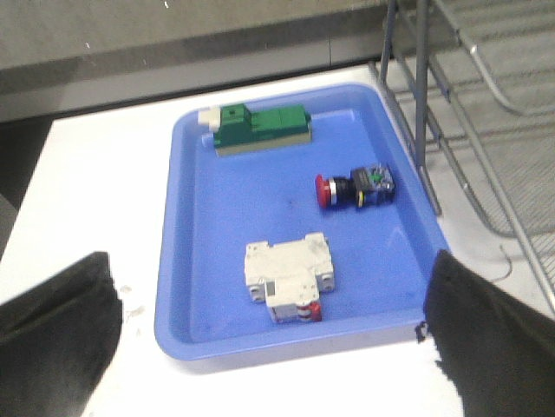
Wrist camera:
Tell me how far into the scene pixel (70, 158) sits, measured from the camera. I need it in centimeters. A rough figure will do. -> I'd estimate 57 cm.
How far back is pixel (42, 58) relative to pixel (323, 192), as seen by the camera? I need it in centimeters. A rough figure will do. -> Pixel (42, 58) is 14 cm farther back.
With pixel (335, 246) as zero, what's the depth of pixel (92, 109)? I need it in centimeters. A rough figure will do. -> About 22 cm further away.
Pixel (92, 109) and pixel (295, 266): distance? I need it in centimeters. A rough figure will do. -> Looks like 44 cm.
